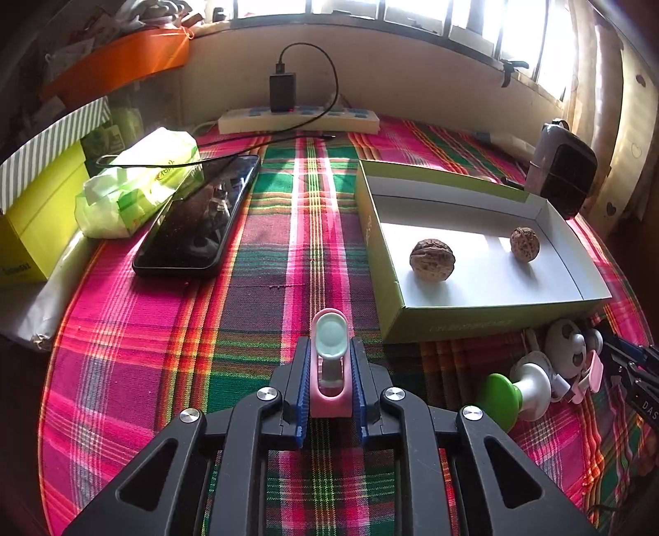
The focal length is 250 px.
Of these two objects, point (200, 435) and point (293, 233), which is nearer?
point (200, 435)

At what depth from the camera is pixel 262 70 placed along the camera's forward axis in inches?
13.54

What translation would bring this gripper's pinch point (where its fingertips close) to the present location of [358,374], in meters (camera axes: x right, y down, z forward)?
(0.011, 0.000, -0.041)

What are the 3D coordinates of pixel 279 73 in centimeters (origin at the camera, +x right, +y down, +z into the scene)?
(-7.5, -31.5, 28.8)

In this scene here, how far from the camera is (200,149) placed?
29.2 centimetres

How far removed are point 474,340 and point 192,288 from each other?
0.180 m

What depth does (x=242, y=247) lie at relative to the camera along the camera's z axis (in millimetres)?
172

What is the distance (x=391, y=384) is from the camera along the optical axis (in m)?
0.082

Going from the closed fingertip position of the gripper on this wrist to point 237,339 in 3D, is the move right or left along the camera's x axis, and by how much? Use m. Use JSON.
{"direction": "left", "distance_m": 0.050}

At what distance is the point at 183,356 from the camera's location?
0.119 meters

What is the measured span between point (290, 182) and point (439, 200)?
14.4cm

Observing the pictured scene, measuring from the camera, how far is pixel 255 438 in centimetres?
5.5

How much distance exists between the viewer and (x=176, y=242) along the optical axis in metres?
0.158

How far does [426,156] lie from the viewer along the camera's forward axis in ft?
1.017

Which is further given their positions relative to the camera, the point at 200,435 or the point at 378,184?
the point at 378,184

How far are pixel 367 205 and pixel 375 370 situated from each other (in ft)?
0.373

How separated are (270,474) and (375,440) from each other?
0.203 ft

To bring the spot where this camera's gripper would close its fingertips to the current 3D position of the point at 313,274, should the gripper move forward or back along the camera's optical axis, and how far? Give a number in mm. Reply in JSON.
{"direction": "forward", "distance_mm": 29}

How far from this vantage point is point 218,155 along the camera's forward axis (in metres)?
0.273

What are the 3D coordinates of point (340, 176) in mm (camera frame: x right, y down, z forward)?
(12, -104, 241)

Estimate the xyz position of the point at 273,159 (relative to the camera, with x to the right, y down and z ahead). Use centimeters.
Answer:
(-6.4, -13.7, 26.2)

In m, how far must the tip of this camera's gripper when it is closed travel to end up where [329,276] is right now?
0.046

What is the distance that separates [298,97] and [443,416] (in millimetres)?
525

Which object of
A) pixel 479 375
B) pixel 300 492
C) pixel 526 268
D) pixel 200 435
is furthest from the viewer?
pixel 526 268

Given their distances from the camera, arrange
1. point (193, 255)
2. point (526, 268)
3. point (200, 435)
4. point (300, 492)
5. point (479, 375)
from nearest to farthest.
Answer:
point (200, 435), point (300, 492), point (479, 375), point (193, 255), point (526, 268)

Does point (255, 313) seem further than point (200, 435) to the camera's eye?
Yes

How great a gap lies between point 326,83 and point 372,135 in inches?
6.93
